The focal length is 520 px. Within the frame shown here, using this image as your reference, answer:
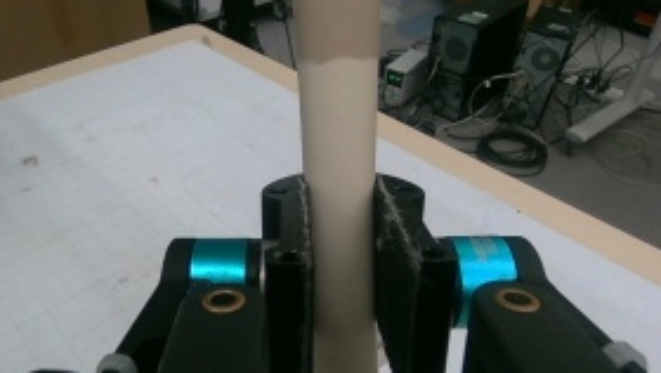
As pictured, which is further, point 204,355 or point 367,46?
point 367,46

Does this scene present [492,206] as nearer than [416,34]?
Yes

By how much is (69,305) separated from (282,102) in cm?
38.5

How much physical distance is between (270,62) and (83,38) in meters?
1.562

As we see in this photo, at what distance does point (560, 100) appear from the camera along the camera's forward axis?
80.50 inches

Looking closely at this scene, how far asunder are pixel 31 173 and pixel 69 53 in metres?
1.702

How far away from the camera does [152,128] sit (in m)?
0.625

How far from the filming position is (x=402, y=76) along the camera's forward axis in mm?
1887

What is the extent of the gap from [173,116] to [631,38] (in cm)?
253.3

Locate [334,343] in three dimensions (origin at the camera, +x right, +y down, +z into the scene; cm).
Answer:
(0.1, 3.2, 10.4)

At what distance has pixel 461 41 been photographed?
5.712 ft

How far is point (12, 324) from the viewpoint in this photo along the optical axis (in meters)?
0.388

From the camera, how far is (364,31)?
8.3cm

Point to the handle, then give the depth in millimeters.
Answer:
(336,154), 91 millimeters

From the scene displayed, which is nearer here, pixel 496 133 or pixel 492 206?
pixel 492 206

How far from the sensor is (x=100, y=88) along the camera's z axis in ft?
2.321

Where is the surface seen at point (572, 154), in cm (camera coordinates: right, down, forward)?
(80.0, -10.5, 178.4)

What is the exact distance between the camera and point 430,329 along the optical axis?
0.249ft
